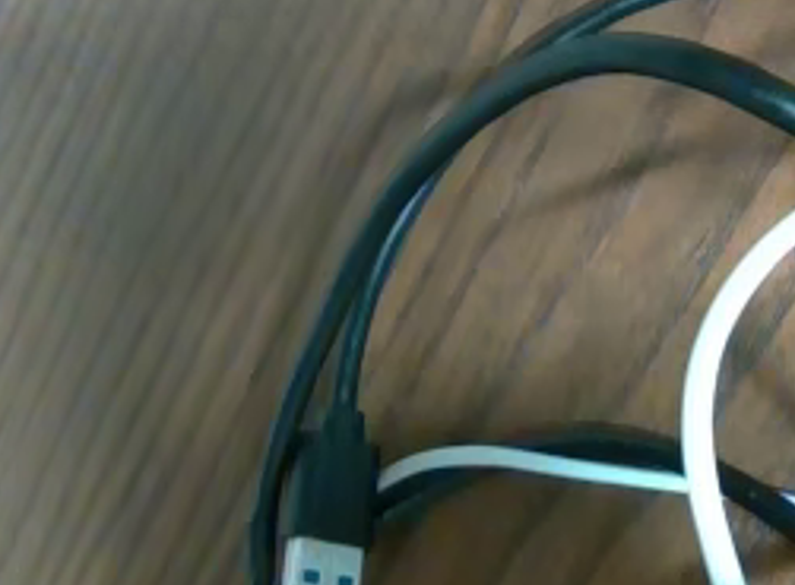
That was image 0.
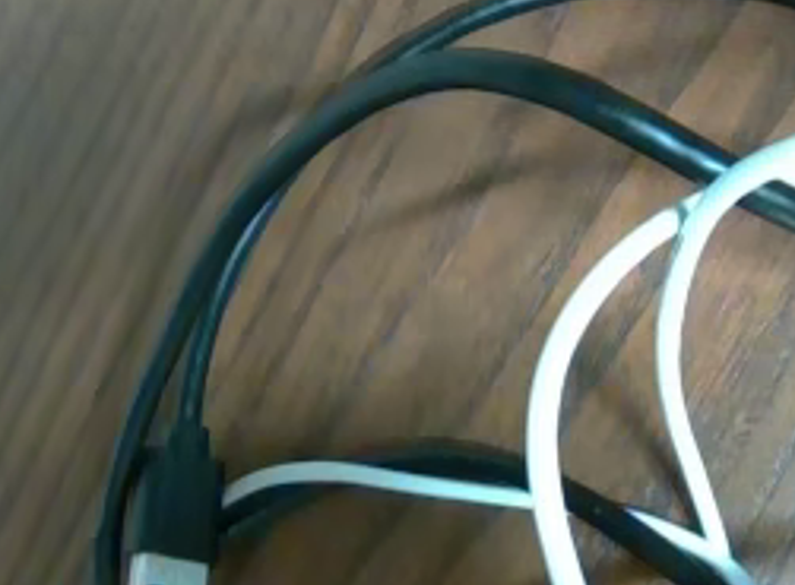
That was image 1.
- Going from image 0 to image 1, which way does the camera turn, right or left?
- right
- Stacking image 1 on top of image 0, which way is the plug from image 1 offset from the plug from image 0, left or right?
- left
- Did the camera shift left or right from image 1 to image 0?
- left
